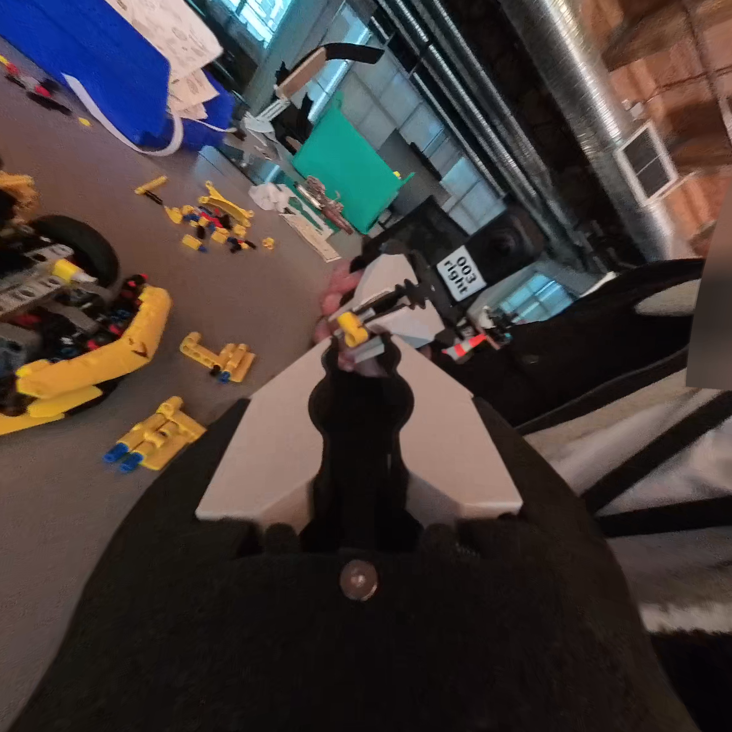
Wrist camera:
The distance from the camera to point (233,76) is 475.9 centimetres.
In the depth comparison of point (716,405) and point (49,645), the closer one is point (49,645).
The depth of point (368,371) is 29.7 centimetres.
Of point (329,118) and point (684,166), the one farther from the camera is point (684,166).
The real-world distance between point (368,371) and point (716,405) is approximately 25.7 centimetres.
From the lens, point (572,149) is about 421.8 centimetres away.
